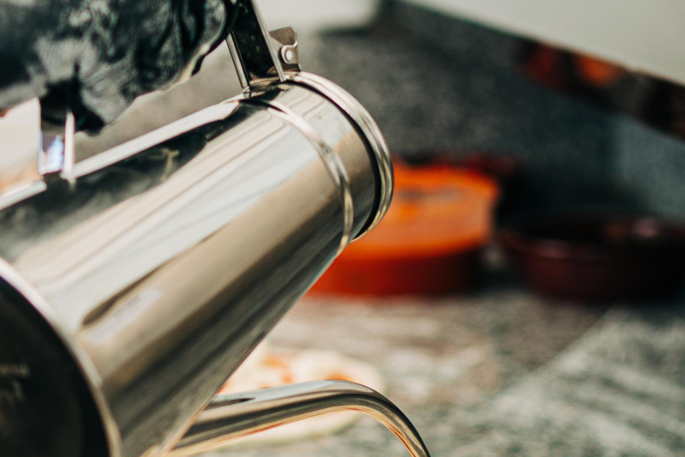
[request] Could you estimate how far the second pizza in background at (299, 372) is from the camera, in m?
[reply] 1.298 metres.
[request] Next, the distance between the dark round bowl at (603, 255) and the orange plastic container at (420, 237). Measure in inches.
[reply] 6.2 inches.
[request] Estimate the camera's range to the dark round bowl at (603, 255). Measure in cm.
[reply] 144.6 centimetres.
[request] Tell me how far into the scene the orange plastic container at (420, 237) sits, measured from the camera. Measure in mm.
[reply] 1527 millimetres.
